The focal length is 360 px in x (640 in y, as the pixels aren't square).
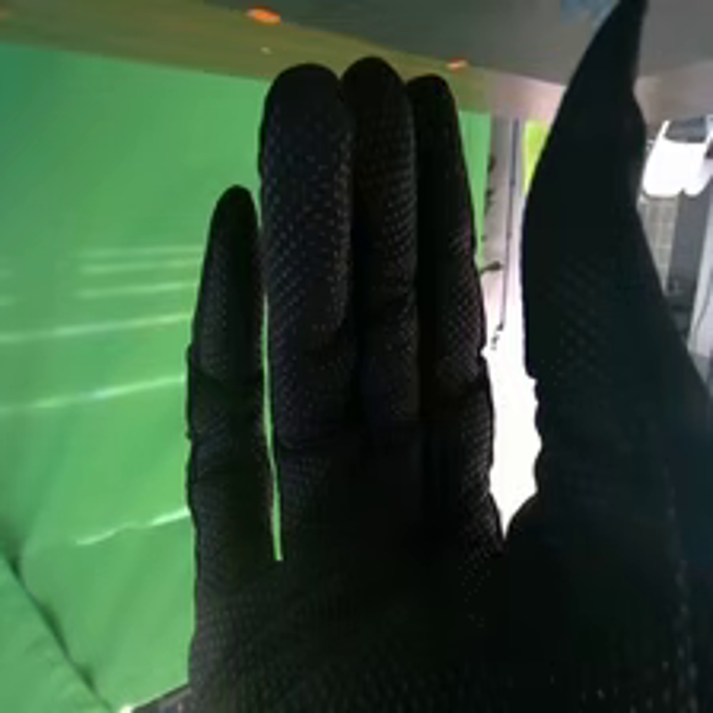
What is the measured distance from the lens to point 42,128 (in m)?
0.850

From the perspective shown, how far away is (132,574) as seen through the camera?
116.0 centimetres

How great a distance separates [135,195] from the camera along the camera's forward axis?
950 mm

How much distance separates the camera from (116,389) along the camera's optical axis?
1.030 m

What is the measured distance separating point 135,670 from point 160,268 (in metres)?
0.803

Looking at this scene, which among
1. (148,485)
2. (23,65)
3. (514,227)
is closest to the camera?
(23,65)

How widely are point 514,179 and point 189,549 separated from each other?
261.7 cm

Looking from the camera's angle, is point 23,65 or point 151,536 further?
point 151,536

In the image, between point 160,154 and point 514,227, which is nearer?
point 160,154

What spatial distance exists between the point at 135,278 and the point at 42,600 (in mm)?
616

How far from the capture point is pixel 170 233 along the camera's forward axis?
100.4 centimetres

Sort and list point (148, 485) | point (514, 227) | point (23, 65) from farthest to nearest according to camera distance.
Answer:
point (514, 227) > point (148, 485) > point (23, 65)

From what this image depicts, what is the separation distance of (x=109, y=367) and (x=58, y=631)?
0.510 m

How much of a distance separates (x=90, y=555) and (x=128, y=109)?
759mm

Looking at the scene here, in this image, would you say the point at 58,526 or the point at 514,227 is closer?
the point at 58,526

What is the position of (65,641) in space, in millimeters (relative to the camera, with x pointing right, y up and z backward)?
(-913, -501, -1105)

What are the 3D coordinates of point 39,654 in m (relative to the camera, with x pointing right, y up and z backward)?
(-0.965, -0.509, -1.078)

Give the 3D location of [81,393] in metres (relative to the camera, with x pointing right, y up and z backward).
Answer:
(-0.777, -0.061, -0.994)

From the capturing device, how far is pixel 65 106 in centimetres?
85.6

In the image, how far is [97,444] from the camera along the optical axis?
1.037 m

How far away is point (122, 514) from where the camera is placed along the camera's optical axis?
1110mm

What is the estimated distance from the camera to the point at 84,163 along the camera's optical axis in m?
0.893

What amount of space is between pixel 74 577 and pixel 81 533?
0.088 meters
